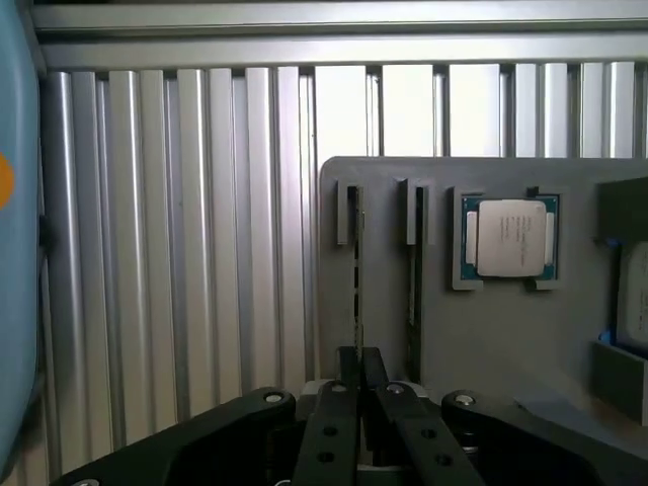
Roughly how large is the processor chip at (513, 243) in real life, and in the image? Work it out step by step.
True span ~ 4.2 cm
Edge pixels: (513, 199), (513, 276)
Span in the image = 276 - 199 = 77 px
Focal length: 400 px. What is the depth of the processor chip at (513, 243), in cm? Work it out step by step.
Depth = focal length * true span / span in the image = 400 * 4.2 / 77 = 21.8 cm
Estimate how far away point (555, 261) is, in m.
0.221
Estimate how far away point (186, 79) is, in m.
0.233
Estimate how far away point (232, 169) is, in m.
0.237
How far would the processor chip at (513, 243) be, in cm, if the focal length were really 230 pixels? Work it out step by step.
Depth = focal length * true span / span in the image = 230 * 4.2 / 77 = 12.5 cm
